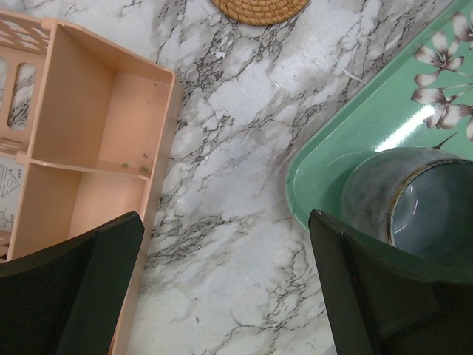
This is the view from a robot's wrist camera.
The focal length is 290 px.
In this wrist-cam shot, is the woven coaster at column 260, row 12 right of the fingers?
=> yes
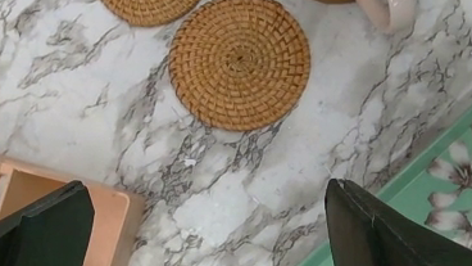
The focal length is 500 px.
In this wrist-cam shot, is the woven coaster at column 240, row 54 right of the fingers?
=> yes
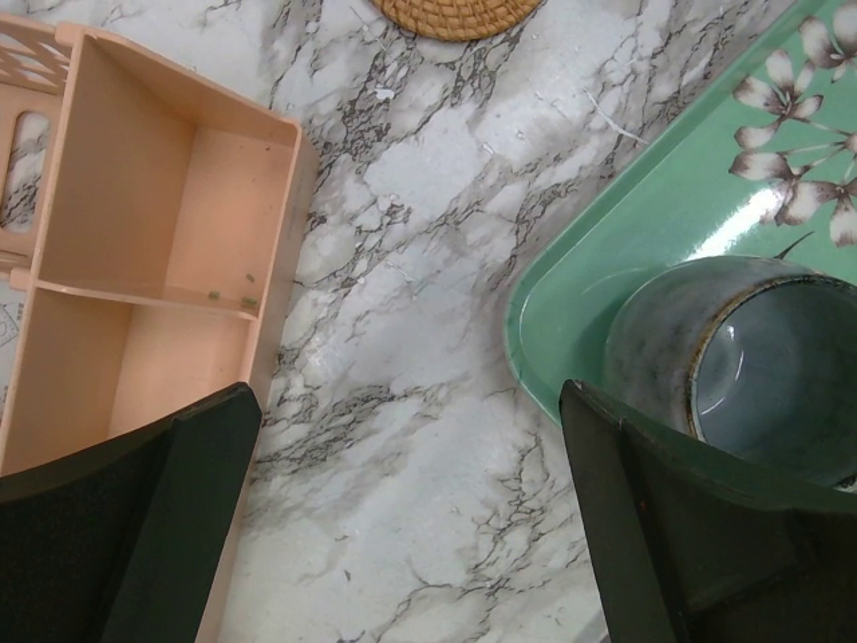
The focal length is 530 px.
In this wrist-cam shot, is the woven coaster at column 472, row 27 right of the fingers?
=> yes
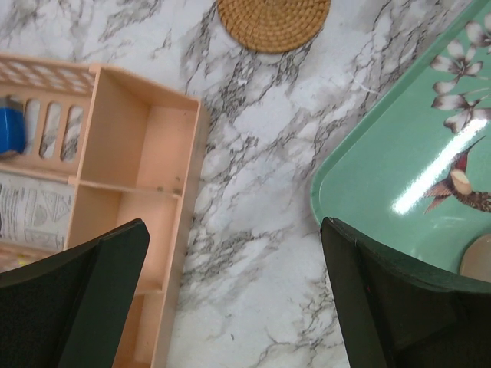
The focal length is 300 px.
In this wrist-cam shot, is the woven coaster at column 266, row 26 right of the fingers?
=> yes
